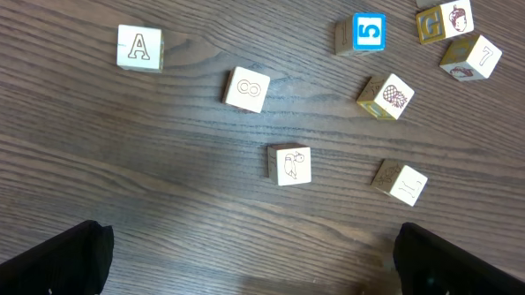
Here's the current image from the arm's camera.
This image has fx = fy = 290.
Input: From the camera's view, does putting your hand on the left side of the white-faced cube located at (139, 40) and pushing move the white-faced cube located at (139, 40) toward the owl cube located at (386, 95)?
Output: yes
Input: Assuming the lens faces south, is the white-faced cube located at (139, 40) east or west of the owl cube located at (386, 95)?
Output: east
